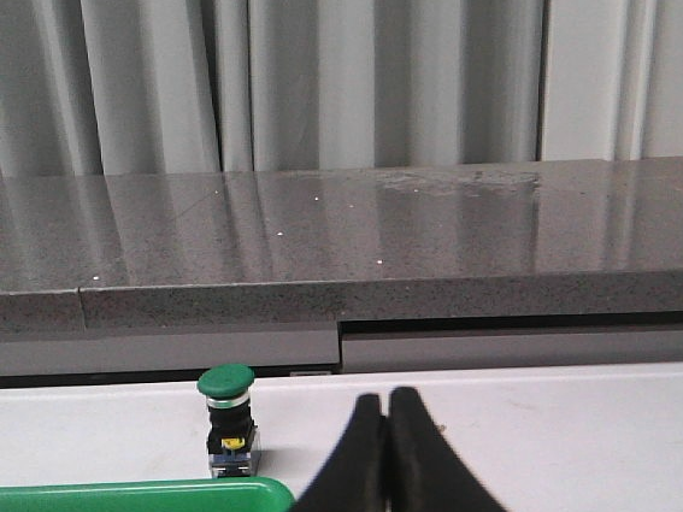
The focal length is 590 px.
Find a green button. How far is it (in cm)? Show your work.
Pixel: (229, 380)
Edge pixels: (198, 381), (252, 381)
Span in the image = 252 - 198 = 54 px
Actual span ≈ 3.8 cm
Distance from the camera = focal length · actual span / span in the image = 590 · 3.8 / 54 = 41.5 cm
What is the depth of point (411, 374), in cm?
56.4
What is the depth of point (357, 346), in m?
0.565
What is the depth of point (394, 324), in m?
0.569
